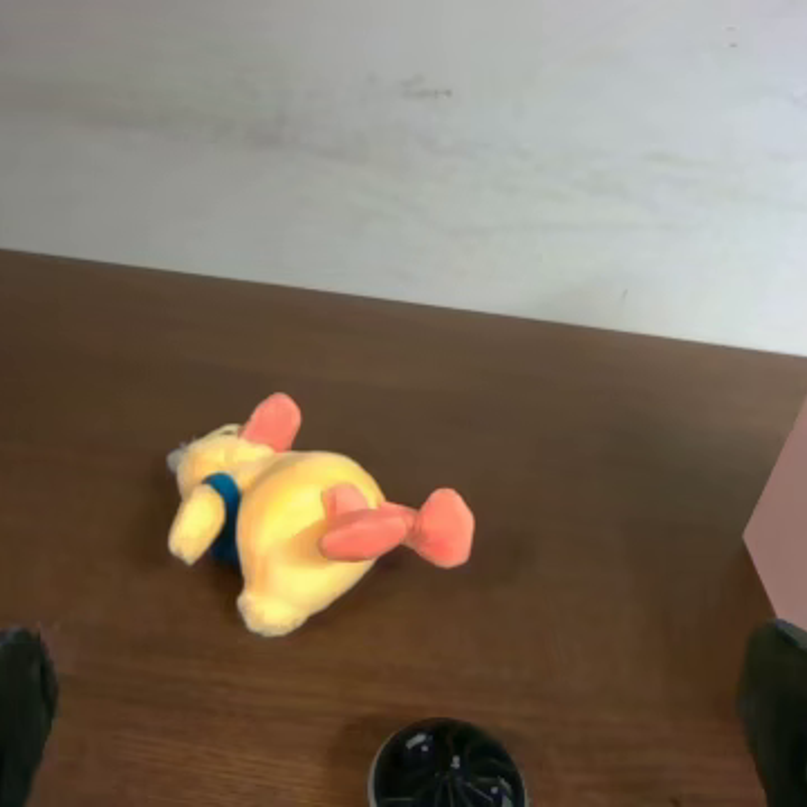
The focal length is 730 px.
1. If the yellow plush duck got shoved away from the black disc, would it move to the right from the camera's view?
no
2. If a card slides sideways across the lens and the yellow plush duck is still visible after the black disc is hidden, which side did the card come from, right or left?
right
